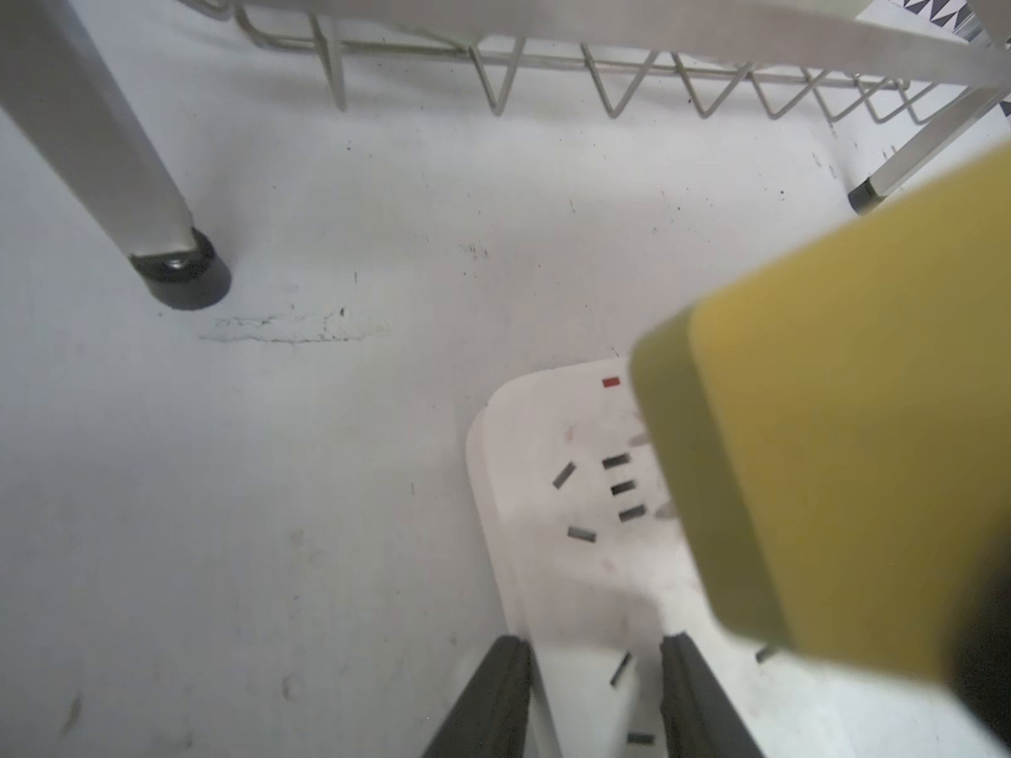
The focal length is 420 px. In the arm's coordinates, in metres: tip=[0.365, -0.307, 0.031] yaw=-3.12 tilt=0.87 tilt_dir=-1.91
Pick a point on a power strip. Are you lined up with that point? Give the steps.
Power strip: pixel (559, 525)
Going straight down, the gripper lands at: (552, 630)
Gap right in the picture ≈ 0.000 m
Gap up in the picture ≈ 0.021 m
Picture right, in the arm's axes = (cos(yaw), sin(yaw)) = (cos(-3.12), sin(-3.12)) = (-1.000, -0.022)
Picture up, in the arm's axes = (-sin(yaw), cos(yaw)) = (0.022, -1.000)
Move = gap right * picture right + gap up * picture up = 0.000 * (-1.000, -0.022) + 0.021 * (0.022, -1.000) = (0.000, -0.021) m
Target = tip + move = (0.365, -0.307) + (0.000, -0.021) = (0.365, -0.328) m
Length of the move = sqrt(0.000^2 + (-0.021)^2) = 0.021 m
Lined up (within 0.02 m)? 0.021 >= 0.02, so no
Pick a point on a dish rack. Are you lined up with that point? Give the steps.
Dish rack: pixel (99, 143)
Going straight down, the gripper lands at: (552, 630)
Gap right in the picture ≈ -0.086 m
Gap up in the picture ≈ 0.073 m
Picture right, in the arm's axes = (cos(yaw), sin(yaw)) = (cos(-3.12), sin(-3.12)) = (-1.000, -0.022)
Picture up, in the arm's axes = (-sin(yaw), cos(yaw)) = (0.022, -1.000)
Move = gap right * picture right + gap up * picture up = -0.086 * (-1.000, -0.022) + 0.073 * (0.022, -1.000) = (0.088, -0.071) m
Target = tip + move = (0.365, -0.307) + (0.088, -0.071) = (0.453, -0.378) m
Length of the move = sqrt(0.088^2 + (-0.071)^2) = 0.113 m
Lined up (within 0.02 m)? 0.113 >= 0.02, so no
